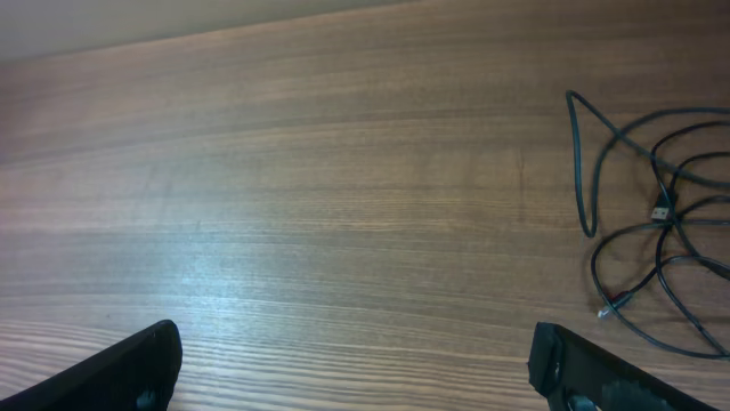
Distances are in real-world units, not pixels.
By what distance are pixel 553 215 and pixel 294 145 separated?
315 mm

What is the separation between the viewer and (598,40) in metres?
0.460

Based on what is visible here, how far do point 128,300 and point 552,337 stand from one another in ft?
1.547

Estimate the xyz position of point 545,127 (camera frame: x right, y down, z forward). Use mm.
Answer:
(209, -87, 418)

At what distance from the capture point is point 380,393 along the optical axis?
328mm

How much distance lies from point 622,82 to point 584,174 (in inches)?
5.36

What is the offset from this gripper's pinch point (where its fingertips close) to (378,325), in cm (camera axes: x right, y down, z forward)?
(1.6, 8.2, 26.1)

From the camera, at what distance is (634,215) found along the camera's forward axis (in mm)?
352

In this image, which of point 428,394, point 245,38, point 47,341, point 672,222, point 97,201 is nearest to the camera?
point 428,394

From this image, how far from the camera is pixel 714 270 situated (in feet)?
1.041

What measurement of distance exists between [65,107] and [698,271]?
0.899m

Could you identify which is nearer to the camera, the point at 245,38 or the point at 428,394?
the point at 428,394

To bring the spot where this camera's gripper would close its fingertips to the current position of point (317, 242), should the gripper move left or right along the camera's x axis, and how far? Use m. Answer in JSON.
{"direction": "left", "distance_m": 0.048}

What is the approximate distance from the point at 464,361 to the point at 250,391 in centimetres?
20.4

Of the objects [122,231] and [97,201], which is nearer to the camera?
[122,231]

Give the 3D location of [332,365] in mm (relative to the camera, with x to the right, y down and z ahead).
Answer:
(-27, 152, 347)

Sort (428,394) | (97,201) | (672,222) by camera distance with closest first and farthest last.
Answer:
(428,394), (672,222), (97,201)

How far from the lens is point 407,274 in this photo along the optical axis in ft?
1.224

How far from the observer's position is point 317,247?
0.408 m

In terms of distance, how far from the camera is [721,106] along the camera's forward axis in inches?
15.19

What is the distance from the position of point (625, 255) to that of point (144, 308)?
50.2cm

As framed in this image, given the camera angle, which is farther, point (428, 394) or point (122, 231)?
point (122, 231)

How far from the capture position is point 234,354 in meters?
0.372

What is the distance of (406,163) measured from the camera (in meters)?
0.434

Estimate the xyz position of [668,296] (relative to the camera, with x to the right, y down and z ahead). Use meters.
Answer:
(0.265, 0.079, 0.315)

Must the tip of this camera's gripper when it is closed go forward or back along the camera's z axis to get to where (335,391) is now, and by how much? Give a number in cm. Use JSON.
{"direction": "forward", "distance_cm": 24.2}

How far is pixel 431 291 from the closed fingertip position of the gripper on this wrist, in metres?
0.278
